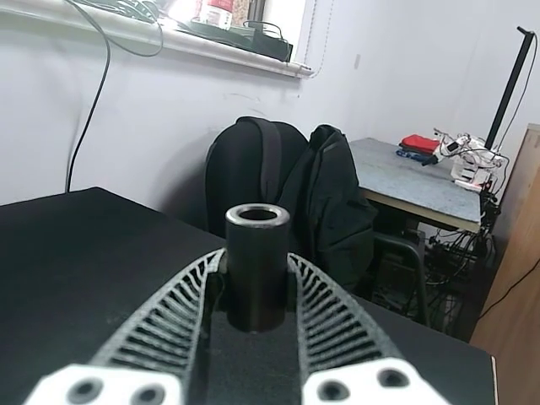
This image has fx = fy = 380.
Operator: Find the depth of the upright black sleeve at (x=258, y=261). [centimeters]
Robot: Approximately 11.8 centimeters.
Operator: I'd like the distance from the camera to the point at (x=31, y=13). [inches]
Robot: Depth: 18.3 inches.
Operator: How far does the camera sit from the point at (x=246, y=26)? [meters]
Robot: It's about 0.904 meters away.
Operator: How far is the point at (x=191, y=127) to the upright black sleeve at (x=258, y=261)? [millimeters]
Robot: Straight line: 750 millimeters.
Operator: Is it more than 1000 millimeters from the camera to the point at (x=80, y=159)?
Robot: no
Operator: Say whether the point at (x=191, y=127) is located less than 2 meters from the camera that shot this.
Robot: yes
